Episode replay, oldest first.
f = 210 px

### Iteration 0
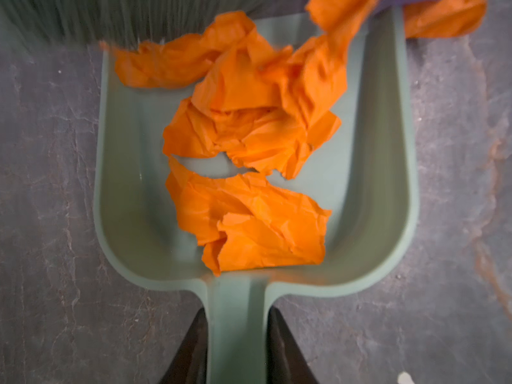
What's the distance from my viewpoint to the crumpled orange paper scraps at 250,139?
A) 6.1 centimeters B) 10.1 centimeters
B)
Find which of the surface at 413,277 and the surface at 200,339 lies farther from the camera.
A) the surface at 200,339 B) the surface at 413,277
B)
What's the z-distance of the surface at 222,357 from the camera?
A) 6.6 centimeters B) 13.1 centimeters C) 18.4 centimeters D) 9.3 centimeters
A)
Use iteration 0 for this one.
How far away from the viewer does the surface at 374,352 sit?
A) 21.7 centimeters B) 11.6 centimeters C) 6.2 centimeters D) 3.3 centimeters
B)

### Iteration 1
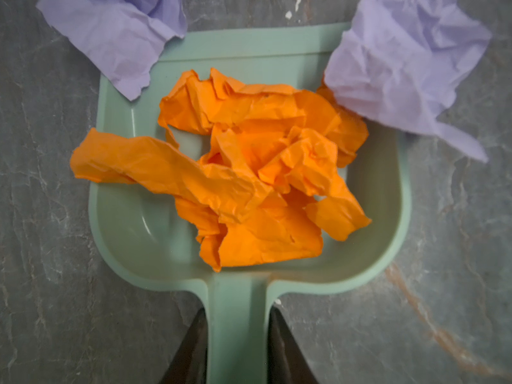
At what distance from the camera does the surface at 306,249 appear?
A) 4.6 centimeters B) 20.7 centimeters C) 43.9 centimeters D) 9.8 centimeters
D)
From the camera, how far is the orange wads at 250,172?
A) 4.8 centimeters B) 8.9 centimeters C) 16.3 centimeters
B)
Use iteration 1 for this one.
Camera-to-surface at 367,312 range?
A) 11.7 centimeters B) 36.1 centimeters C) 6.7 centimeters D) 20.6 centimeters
A)

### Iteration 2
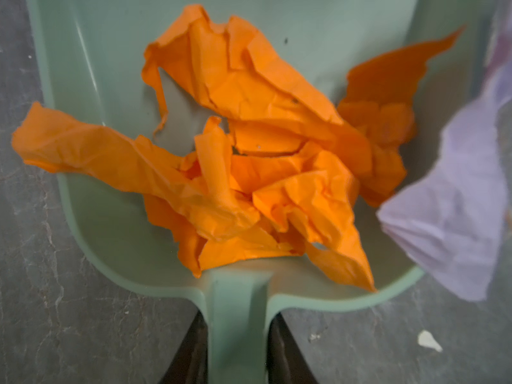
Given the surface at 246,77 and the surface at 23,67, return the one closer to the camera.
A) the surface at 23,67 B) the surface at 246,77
B)
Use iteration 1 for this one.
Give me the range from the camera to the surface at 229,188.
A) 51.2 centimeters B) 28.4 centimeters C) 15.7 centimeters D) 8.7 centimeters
D)

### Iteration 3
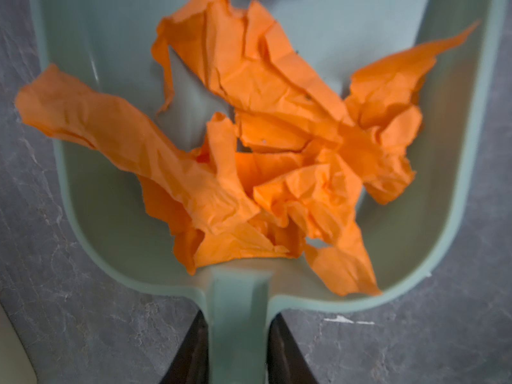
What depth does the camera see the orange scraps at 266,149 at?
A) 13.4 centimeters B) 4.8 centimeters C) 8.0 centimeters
C)
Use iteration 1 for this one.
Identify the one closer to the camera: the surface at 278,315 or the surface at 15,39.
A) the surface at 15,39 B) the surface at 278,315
B)
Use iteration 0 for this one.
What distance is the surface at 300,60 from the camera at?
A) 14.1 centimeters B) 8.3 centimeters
B)
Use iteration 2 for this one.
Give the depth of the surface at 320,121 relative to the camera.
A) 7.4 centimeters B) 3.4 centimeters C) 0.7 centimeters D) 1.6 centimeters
A)
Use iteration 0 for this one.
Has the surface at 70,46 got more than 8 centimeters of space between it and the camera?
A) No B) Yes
B)
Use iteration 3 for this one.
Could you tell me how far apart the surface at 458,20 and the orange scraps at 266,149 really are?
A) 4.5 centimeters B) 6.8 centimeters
B)
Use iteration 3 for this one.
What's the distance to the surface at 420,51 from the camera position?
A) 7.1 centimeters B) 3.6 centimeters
A)
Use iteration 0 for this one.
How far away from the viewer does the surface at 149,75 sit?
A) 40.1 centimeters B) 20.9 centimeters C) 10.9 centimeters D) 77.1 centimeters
C)
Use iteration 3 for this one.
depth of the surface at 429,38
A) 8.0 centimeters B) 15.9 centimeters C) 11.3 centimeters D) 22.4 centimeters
A)
